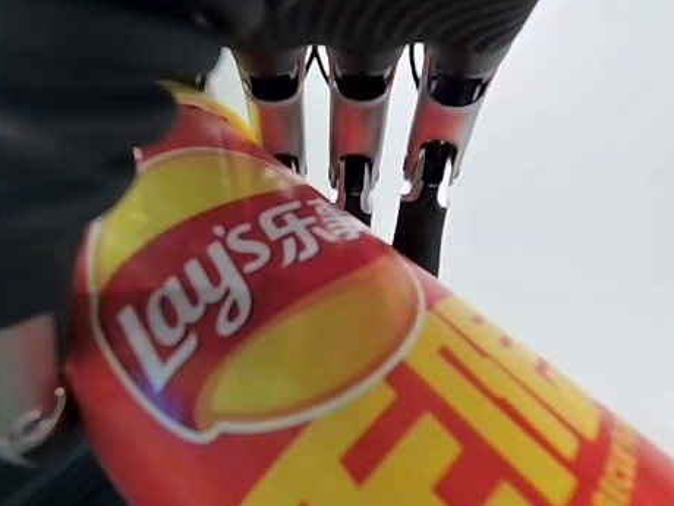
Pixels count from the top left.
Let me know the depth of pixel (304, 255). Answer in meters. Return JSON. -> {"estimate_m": 0.128}
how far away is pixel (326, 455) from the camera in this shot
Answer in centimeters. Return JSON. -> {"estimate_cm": 10.0}
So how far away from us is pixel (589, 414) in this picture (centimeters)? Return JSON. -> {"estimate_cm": 12.9}
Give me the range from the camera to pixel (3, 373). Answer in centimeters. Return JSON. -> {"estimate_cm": 9.7}
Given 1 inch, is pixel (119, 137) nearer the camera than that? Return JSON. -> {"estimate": false}
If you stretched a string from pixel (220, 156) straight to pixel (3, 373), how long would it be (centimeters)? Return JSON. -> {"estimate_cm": 8.3}
